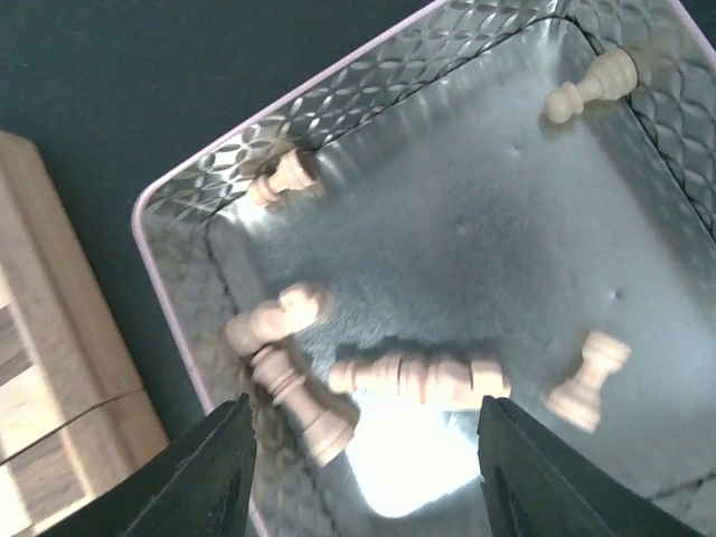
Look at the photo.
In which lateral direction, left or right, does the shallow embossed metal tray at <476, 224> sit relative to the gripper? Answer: Right.
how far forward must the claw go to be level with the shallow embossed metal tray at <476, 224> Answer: Something like 3.4 inches.
